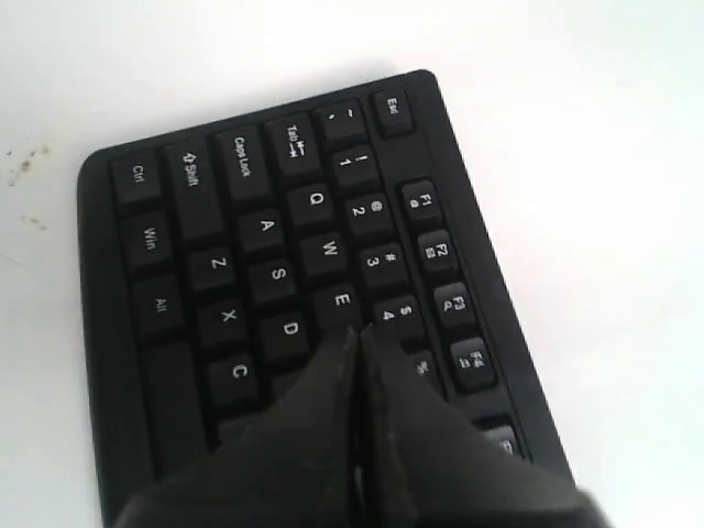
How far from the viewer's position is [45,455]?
18.7 cm

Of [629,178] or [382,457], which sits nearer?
[382,457]

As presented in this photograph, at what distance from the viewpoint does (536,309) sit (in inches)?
7.79

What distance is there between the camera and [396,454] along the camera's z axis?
0.066 meters

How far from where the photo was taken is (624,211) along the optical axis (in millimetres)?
207

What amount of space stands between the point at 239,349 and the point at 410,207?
75mm

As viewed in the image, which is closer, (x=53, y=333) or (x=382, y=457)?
(x=382, y=457)

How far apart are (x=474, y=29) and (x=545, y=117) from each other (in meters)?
0.047

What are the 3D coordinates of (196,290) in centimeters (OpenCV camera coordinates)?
(-5.2, 1.6, 18.3)

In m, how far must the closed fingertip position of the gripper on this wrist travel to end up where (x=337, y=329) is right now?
0.059

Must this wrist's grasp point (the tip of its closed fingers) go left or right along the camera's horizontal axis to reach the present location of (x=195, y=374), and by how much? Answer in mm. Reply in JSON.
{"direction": "left", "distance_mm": 52}

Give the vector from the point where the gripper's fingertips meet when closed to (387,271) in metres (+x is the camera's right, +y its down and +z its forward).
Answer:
(0.011, -0.024, 0.063)

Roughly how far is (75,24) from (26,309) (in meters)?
0.120

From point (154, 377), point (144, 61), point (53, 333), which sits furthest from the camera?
point (144, 61)

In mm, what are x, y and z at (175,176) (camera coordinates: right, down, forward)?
(-63, -24, 194)

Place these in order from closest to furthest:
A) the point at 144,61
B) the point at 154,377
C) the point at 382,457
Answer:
the point at 382,457 < the point at 154,377 < the point at 144,61

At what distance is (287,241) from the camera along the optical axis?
0.619 ft

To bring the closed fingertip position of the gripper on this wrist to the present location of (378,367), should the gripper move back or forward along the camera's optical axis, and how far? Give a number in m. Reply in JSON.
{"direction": "back", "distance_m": 0.026}

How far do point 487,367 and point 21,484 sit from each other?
0.161 m

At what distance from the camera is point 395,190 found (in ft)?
0.633

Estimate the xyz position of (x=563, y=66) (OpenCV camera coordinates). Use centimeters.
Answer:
(8.6, -7.2, 22.2)

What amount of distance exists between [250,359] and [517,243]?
0.106 meters

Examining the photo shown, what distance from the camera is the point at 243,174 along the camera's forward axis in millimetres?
194

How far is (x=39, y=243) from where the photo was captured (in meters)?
0.208

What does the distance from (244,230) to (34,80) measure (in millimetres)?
118

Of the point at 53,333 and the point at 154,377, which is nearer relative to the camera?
the point at 154,377

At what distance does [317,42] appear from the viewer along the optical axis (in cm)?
22.6
